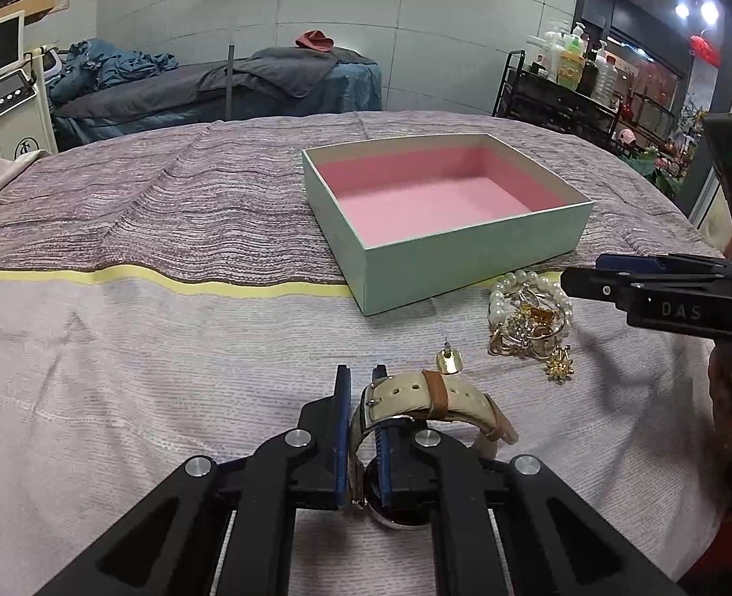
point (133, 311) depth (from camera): 16.3 centimetres
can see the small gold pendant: Yes
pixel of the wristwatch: (434, 404)
